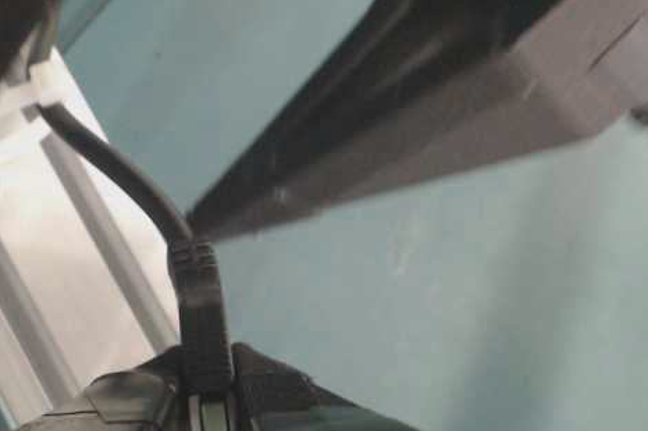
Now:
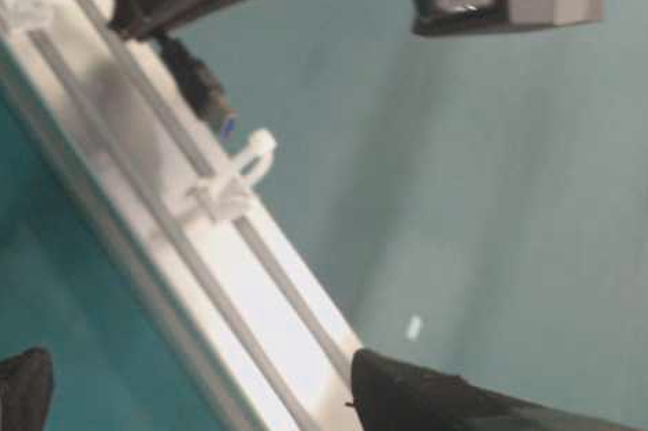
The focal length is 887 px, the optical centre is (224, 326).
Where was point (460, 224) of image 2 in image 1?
out of view
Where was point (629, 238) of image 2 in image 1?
out of view
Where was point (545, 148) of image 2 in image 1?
out of view
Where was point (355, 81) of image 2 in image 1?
[470, 251]
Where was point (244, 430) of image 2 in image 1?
out of view
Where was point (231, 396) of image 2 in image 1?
out of view
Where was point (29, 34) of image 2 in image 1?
out of view
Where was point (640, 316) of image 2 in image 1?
out of view
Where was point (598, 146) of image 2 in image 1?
out of view
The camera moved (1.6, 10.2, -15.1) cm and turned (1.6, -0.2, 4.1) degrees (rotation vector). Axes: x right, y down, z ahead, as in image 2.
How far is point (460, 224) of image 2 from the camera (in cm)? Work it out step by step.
In image 1: out of view, so can't triangulate
Depth by eye ≈ 43.9 cm
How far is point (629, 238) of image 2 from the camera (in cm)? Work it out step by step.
In image 1: out of view, so can't triangulate
Depth by eye ≈ 47.9 cm
